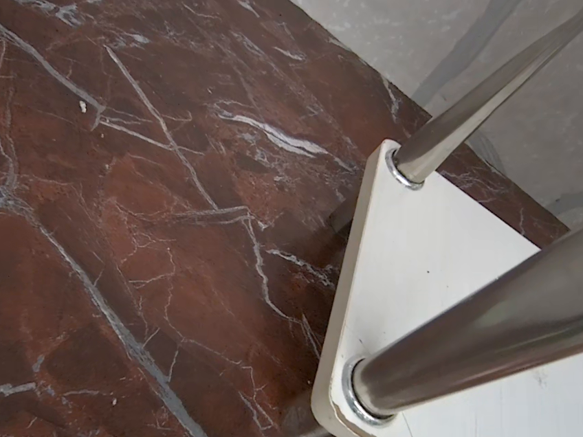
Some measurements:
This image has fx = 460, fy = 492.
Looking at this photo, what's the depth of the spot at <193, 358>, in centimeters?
24.3 cm
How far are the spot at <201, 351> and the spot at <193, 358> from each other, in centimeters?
0.6 cm
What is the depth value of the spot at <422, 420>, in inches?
8.6 in
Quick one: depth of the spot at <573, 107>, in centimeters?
54.8 cm
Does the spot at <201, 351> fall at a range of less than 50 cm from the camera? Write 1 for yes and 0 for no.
1
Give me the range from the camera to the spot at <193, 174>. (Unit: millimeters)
316 mm
